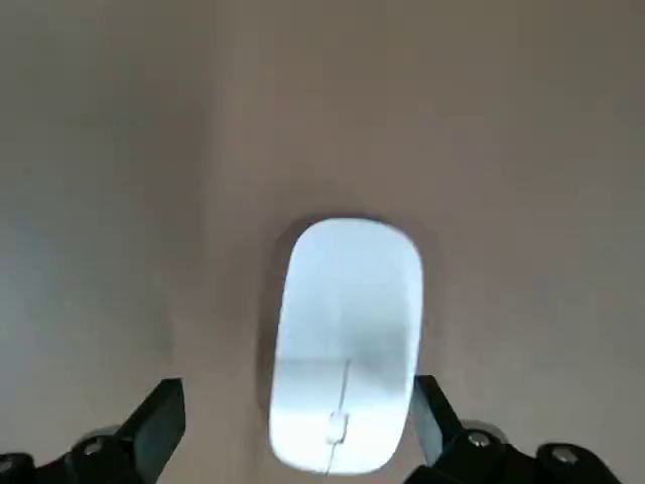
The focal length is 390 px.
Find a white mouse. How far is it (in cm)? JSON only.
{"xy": [353, 297], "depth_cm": 16.5}
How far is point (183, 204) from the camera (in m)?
0.179
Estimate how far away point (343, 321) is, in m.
0.164
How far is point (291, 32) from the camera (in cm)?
17.9
